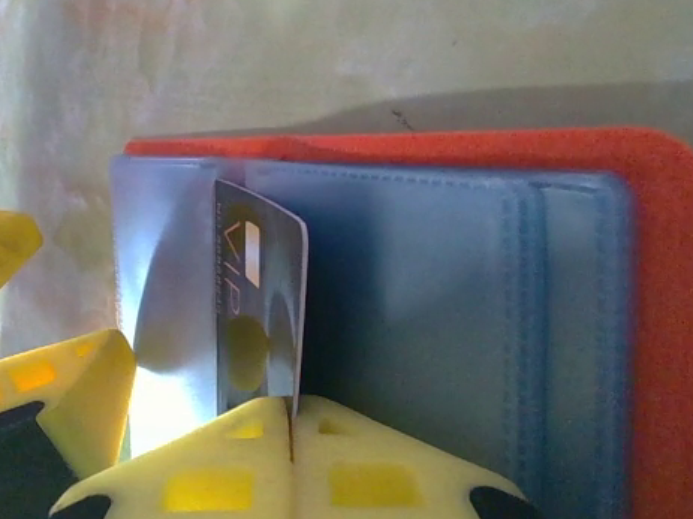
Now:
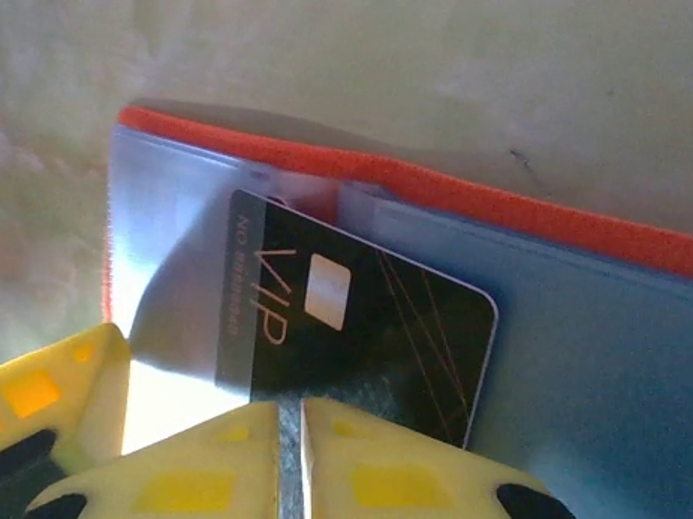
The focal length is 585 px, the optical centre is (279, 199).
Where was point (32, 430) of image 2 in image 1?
[26, 400]
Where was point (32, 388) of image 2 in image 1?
[40, 375]
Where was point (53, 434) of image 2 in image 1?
[42, 404]
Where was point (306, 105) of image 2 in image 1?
[252, 108]
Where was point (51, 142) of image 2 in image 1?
[92, 184]
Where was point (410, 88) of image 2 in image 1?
[319, 75]
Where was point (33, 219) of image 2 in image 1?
[82, 254]
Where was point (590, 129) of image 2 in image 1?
[446, 78]
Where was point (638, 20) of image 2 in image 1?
out of view
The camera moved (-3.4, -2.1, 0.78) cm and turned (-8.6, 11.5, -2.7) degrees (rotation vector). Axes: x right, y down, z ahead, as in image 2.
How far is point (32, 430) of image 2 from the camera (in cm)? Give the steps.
Same point in image 1: (26, 400)
Lens distortion: small
Without the rotation = (26, 400) rotated by (8.6, -11.5, 2.7) degrees = (-123, 307)
Disparity in x = -123 - 32 = -155 px
Pixels from centre = -123 - 279 = -402 px
Depth = (focal length * move right - pixels from centre * move ahead) / disparity = (585 * (-3.4) - (-402) * 0.78) / (-155) = (-1989 - (-313.56)) / (-155) = -1675.44 / (-155) = 10.8 cm
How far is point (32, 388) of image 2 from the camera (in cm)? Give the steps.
Same point in image 1: (40, 375)
Lens distortion: small
Without the rotation = (40, 375) rotated by (8.6, -11.5, 2.7) degrees = (-107, 281)
Disparity in x = -107 - 32 = -139 px
Pixels from centre = -107 - 279 = -386 px
Depth = (focal length * move right - pixels from centre * move ahead) / disparity = (585 * (-3.4) - (-386) * 0.78) / (-139) = (-1989 - (-301.08)) / (-139) = -1687.92 / (-139) = 12.1 cm
